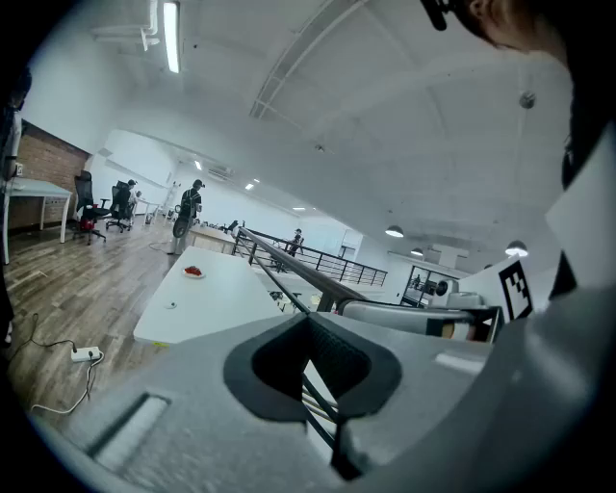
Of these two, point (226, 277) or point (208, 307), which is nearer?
point (208, 307)

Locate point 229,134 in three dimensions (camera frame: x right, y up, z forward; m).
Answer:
(-1.629, 2.291, 2.393)

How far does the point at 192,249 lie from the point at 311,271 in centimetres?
111.8

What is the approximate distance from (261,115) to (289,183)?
5.613ft

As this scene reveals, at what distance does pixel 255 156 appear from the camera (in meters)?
2.827

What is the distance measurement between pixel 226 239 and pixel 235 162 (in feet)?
5.480

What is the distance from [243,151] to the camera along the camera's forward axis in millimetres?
2666

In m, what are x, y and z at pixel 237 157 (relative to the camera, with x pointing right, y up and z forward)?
(-1.487, 1.831, 2.636)

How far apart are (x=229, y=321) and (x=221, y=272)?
1.775 feet

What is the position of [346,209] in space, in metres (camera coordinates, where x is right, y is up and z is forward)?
(1.270, 1.133, 4.631)

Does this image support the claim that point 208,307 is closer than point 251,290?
Yes

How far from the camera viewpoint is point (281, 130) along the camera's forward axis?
9.485 feet

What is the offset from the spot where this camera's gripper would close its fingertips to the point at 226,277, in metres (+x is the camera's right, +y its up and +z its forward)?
(-0.551, -0.177, 0.780)

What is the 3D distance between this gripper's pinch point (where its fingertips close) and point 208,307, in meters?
0.648

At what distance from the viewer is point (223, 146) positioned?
241.9 cm

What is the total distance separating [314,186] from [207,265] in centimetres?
346.3

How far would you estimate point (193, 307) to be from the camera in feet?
1.590

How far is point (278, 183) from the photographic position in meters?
3.309

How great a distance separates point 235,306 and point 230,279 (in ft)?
1.047

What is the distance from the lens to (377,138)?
2403 mm

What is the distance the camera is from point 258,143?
2.762 m

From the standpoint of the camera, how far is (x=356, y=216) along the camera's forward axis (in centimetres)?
497.5
